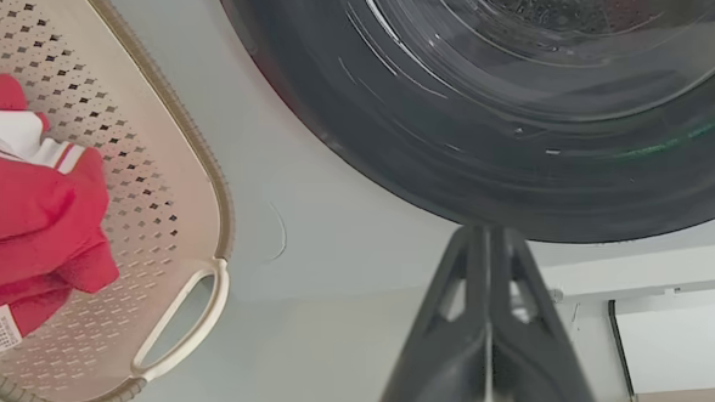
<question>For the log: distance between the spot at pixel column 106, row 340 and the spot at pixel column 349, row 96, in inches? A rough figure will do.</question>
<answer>9 in or so.</answer>
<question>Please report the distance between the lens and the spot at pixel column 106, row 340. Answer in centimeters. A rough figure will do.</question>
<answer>About 44 cm.</answer>
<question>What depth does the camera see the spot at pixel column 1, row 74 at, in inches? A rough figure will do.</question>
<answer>I'd estimate 18 in.</answer>
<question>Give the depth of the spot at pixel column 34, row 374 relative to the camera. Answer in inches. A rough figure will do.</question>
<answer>I'd say 17 in.</answer>
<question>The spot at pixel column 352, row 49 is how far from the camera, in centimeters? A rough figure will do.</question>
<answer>It's about 41 cm away.</answer>
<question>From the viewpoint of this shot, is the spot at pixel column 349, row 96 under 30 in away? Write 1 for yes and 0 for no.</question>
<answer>1</answer>
